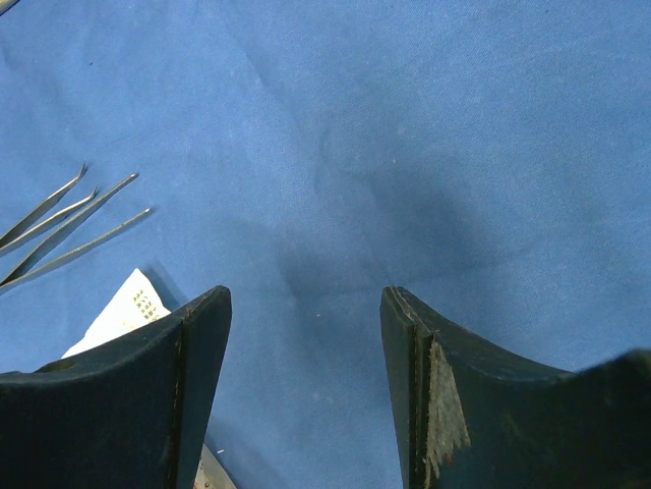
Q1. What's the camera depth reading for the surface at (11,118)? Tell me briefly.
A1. Looks like 22.1 cm.

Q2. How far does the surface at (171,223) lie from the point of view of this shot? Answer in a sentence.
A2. It's 20.0 cm away.

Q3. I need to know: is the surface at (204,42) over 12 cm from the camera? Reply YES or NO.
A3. YES

